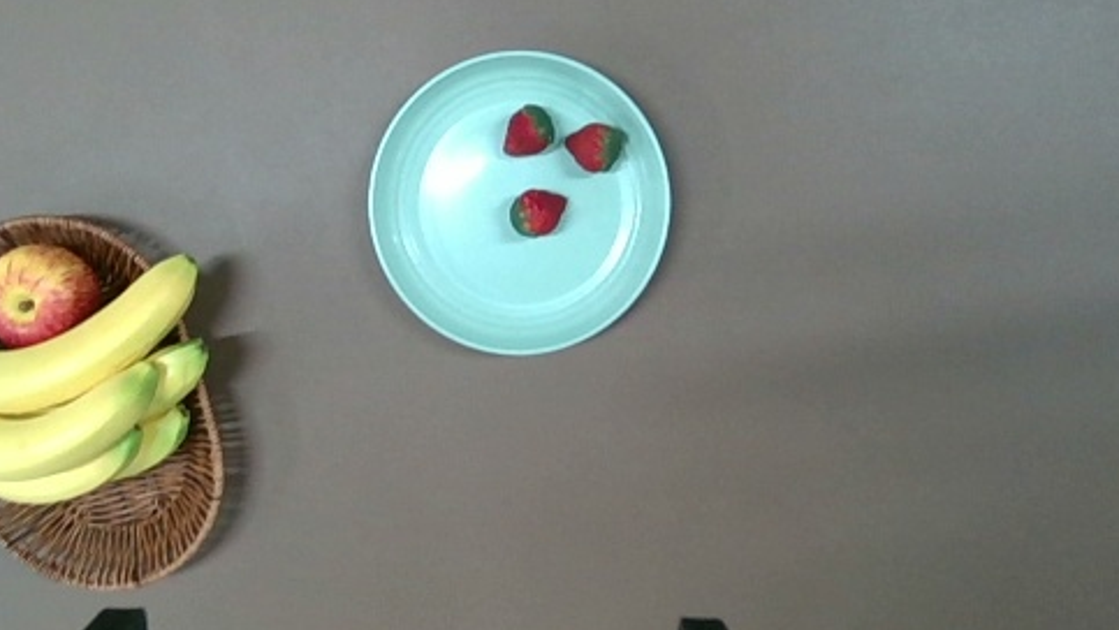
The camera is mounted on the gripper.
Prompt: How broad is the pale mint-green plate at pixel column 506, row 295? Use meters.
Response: 0.200 m or so.

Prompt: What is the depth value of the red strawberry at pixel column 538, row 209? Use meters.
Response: Maybe 0.586 m.

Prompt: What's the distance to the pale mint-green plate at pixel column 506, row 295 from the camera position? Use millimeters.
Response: The depth is 623 mm.

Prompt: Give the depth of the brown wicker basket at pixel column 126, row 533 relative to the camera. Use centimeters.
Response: I'd estimate 67.8 cm.

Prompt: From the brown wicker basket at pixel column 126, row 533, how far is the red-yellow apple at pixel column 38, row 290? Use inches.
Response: Just about 7.9 in.

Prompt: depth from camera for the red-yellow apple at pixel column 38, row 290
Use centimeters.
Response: About 59.3 cm from the camera.

